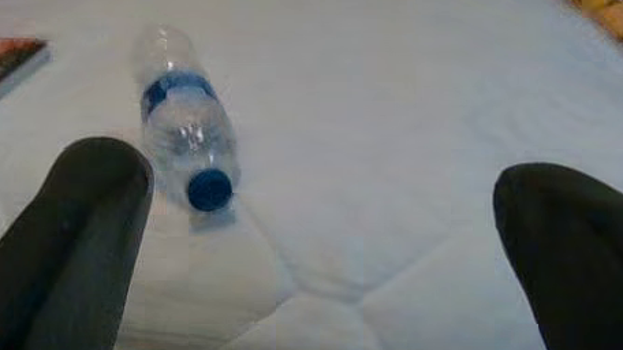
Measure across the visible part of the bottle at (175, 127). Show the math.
Physical size ≈ 6.3 cm
Edges: (142, 141), (223, 108)
Apparent size = sqrt((223 - 142)^2 + (141 - 108)^2) = 87 px
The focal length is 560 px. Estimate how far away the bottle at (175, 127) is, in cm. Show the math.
Depth = focal length * physical size / apparent size = 560 * 6.3 / 87 = 40.6 cm
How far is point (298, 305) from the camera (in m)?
0.335
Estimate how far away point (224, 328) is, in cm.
33.2
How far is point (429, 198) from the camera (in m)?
0.383
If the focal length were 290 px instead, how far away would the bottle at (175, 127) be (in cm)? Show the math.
Depth = focal length * physical size / apparent size = 290 * 6.3 / 87 = 21.0 cm
